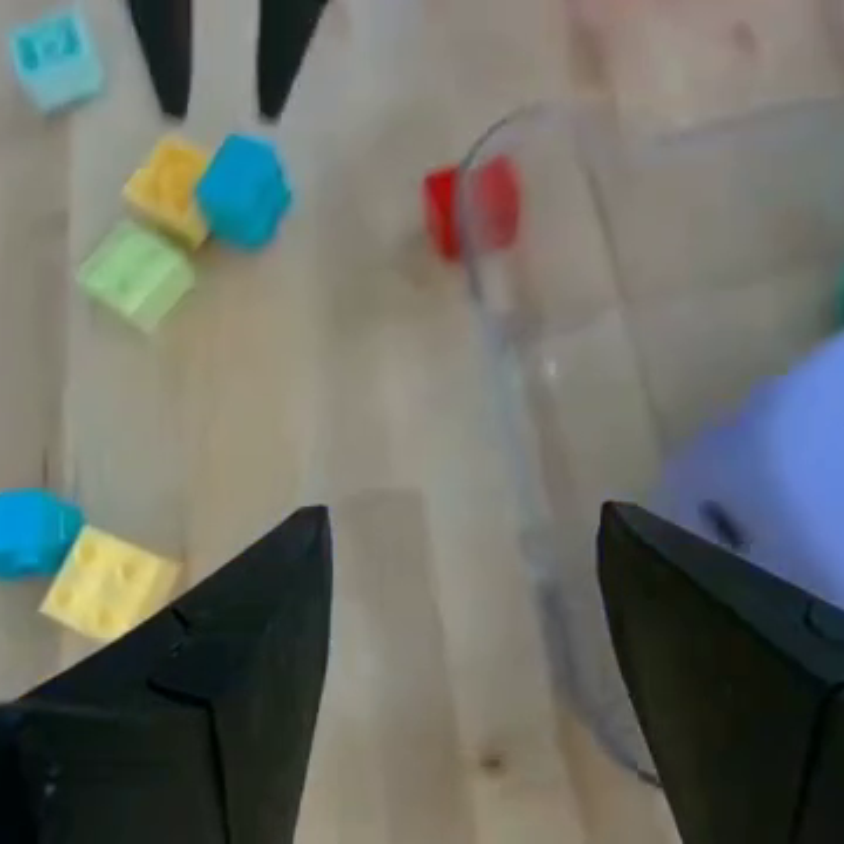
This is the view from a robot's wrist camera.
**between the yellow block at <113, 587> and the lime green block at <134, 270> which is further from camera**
lime green block

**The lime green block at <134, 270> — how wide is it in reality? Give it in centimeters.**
3.6

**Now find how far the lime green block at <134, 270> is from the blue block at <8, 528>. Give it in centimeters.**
10.6

